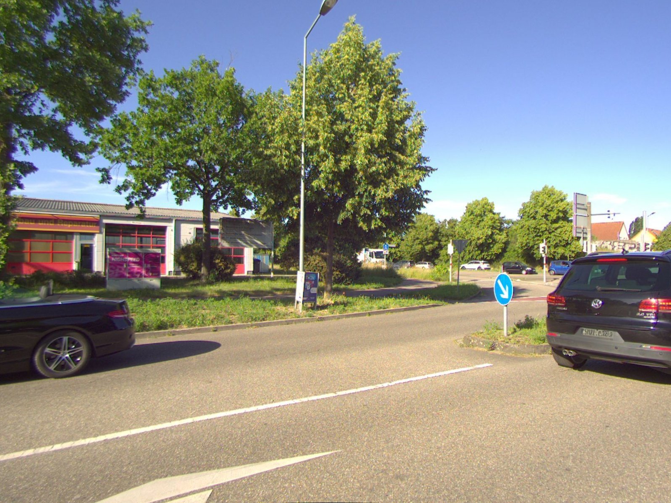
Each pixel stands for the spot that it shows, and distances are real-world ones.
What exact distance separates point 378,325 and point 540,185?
206ft

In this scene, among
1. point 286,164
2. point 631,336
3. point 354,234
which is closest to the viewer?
point 631,336

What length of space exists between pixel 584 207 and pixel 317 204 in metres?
28.4

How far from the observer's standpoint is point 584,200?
34094 millimetres

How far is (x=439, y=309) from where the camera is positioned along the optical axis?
13731 mm

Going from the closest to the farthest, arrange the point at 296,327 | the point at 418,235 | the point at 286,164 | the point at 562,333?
the point at 562,333
the point at 296,327
the point at 286,164
the point at 418,235

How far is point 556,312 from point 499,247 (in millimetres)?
68715

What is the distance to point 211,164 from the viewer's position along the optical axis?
65.0 ft

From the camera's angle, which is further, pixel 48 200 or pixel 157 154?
pixel 48 200

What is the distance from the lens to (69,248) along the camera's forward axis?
26.7 m

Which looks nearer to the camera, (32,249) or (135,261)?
(135,261)

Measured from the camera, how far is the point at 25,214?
2524 cm

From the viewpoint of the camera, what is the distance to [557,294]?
18.5ft

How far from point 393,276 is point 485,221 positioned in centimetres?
4306

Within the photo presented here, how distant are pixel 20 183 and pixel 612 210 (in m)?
42.7

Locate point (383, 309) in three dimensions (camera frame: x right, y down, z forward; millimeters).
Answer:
(1604, 1864, 13645)

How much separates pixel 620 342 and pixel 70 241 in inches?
1185

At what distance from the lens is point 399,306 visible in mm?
14314

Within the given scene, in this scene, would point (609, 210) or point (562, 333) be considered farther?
point (609, 210)

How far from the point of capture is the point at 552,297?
19.0ft

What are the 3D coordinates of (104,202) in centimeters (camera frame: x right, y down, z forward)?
(-1919, -392, 3420)

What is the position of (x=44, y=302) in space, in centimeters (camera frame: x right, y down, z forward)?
(-426, 71, 601)

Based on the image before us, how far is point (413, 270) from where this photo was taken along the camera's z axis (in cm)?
4107
